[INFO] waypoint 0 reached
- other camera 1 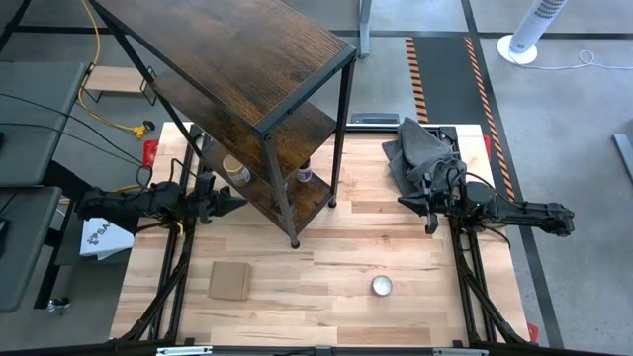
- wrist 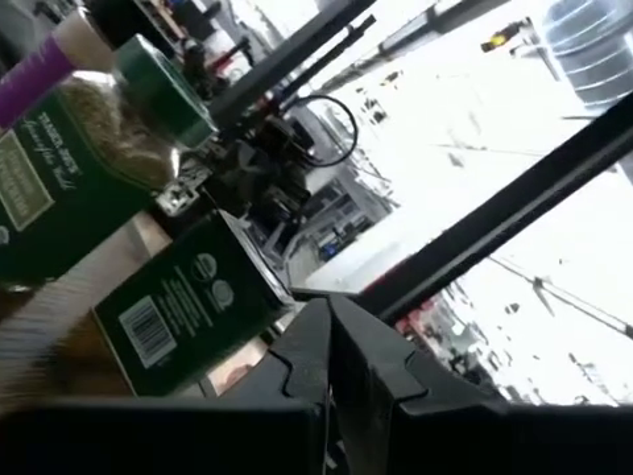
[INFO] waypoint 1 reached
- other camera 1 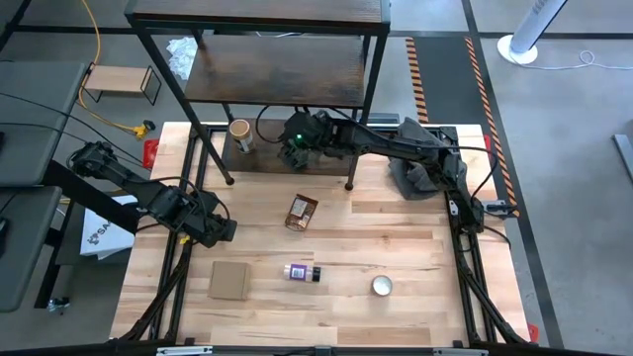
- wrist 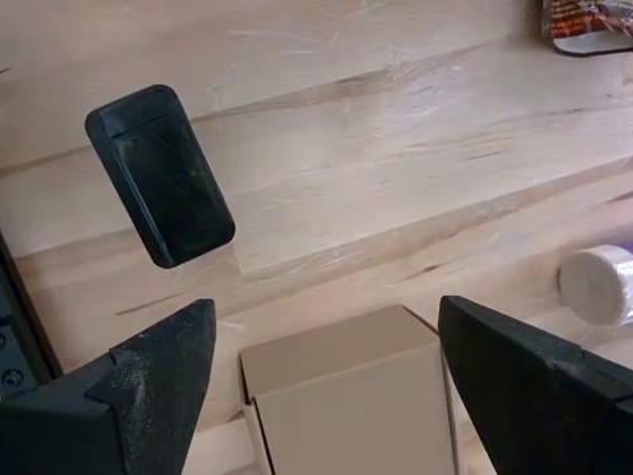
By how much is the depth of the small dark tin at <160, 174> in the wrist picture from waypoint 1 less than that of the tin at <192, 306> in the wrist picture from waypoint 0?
2.1 inches

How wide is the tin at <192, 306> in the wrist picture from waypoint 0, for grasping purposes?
2.3 inches

